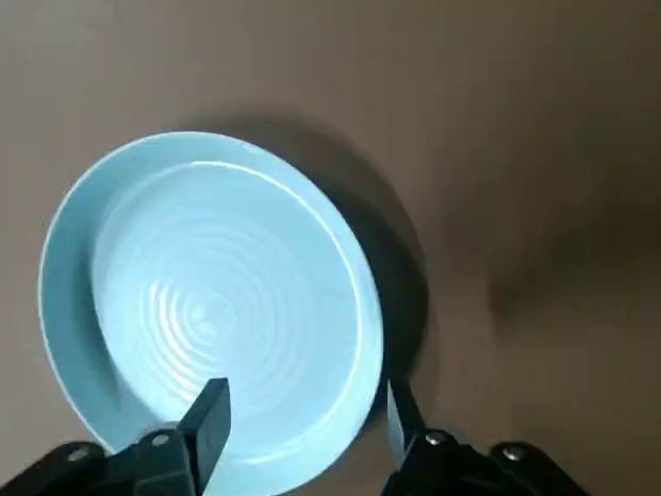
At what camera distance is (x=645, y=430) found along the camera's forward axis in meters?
0.18

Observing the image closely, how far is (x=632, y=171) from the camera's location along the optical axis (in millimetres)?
164

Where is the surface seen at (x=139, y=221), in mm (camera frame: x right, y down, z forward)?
(-97, -13, 209)

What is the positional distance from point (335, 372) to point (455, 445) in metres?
0.10

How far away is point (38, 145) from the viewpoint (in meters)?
0.23

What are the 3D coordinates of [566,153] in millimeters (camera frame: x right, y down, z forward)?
(98, -39, 169)

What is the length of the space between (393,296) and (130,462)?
127mm

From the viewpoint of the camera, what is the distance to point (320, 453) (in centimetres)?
19.3

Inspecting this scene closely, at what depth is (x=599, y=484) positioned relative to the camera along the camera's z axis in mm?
183

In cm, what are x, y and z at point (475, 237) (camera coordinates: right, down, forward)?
(6.4, -0.4, 18.1)

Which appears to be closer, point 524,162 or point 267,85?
point 524,162

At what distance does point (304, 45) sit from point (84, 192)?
5.00 inches

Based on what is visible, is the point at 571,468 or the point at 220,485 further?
the point at 220,485

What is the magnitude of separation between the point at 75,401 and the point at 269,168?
0.16 meters

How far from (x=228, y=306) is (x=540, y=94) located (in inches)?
6.66

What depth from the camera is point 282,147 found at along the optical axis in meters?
0.20

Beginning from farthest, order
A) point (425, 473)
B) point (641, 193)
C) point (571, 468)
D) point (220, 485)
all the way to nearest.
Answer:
point (220, 485), point (571, 468), point (641, 193), point (425, 473)

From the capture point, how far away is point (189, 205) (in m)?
0.20

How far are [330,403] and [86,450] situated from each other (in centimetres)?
11.6

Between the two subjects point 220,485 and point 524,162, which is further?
point 220,485

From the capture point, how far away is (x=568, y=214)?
172mm

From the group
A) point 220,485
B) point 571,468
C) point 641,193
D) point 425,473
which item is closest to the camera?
point 425,473

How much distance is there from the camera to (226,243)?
0.655 ft
